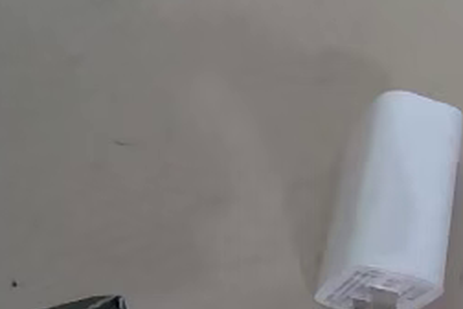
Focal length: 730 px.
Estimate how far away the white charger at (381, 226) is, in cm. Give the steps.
Actual span ≈ 3.0 cm
Edge pixels: (333, 217), (447, 239)
Span in pixels = √((447 − 333)² + (239 − 217)²) = 116 px
Distance from the camera = focal length × actual span ÷ span in pixels = 730 × 3.0 ÷ 116 = 18.9 cm
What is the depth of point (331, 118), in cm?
21.3
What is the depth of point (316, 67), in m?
0.22
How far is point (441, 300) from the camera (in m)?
0.20
